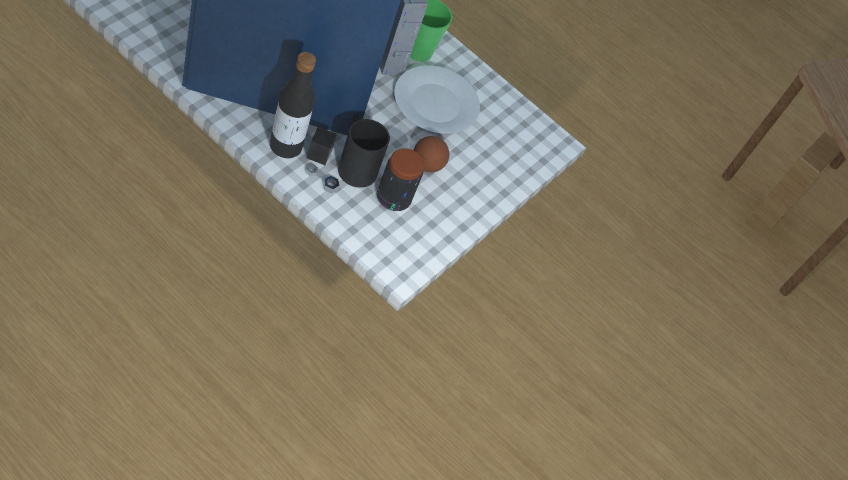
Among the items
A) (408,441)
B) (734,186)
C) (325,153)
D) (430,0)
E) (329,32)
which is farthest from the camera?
(734,186)

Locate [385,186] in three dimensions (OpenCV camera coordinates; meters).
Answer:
(-0.067, -0.093, 2.010)

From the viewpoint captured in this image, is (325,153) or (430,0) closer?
(325,153)

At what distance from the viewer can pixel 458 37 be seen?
330.4 centimetres

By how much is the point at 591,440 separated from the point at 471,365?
0.328 meters

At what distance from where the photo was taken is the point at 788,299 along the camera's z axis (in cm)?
306.6

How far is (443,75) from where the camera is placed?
225.0 cm

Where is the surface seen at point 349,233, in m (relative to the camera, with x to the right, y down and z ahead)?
(-0.130, -0.011, 2.003)

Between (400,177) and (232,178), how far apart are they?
968mm

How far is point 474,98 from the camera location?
2233 millimetres

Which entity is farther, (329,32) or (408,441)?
(408,441)

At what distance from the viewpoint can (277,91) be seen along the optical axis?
2.057 m

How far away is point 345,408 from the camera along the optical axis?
256.9 centimetres

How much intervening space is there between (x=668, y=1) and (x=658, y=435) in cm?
152.2

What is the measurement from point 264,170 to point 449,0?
1510 mm

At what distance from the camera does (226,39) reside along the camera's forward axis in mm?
1973

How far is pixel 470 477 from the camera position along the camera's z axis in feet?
8.369
